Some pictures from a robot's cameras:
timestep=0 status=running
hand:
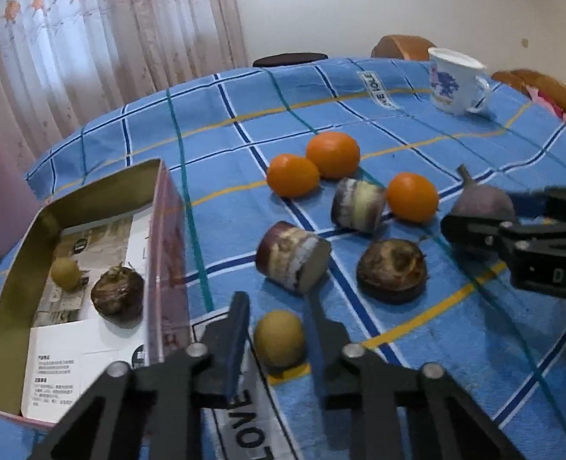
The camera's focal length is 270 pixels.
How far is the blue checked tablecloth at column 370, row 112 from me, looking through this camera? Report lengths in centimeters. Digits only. 33.1
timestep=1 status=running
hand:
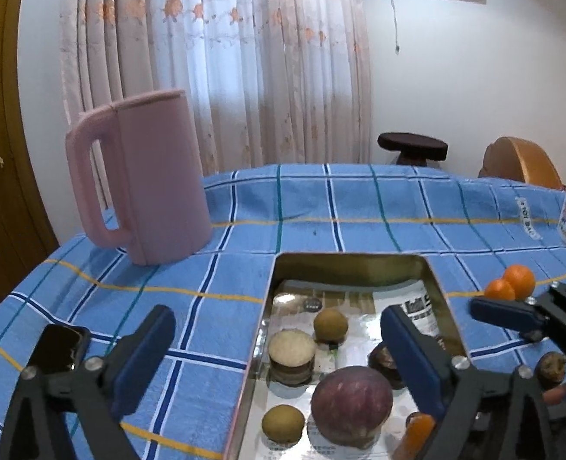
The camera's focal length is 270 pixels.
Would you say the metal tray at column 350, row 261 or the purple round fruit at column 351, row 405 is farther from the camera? metal tray
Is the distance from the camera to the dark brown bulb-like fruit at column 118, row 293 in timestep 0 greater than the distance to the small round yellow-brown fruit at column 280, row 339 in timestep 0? yep
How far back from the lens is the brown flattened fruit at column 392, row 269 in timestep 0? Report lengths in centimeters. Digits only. 12.9
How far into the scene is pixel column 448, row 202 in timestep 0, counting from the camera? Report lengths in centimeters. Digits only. 18.7
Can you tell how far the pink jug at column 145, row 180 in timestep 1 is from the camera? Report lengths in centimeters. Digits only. 27.1
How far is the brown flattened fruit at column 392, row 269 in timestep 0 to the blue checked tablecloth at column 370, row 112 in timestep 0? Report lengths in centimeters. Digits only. 28.3
